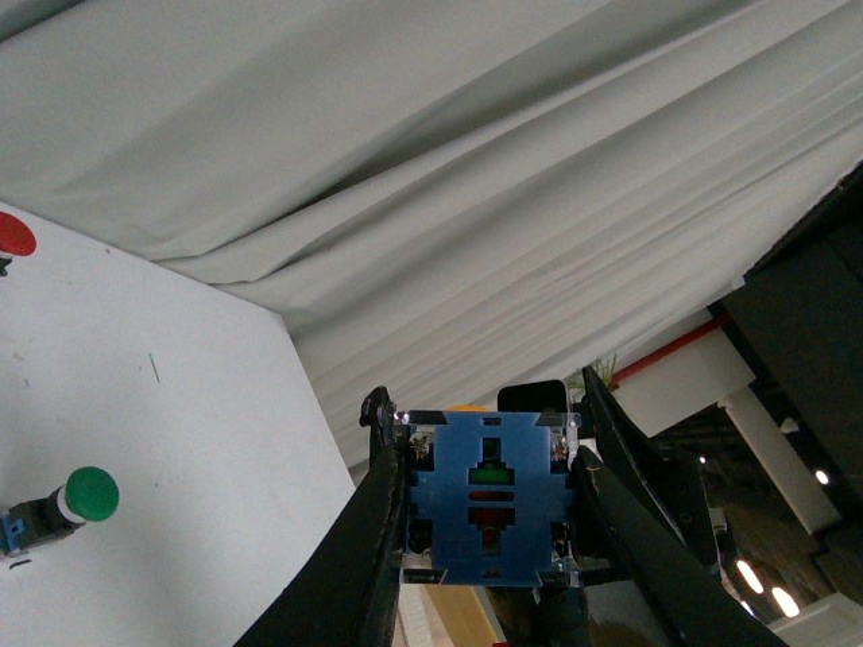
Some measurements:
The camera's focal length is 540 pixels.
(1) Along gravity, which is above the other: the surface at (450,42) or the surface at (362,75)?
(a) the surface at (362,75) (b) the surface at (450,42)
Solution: b
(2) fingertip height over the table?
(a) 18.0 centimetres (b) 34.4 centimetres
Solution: b
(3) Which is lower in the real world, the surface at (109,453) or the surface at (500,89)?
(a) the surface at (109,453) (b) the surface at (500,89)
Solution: a
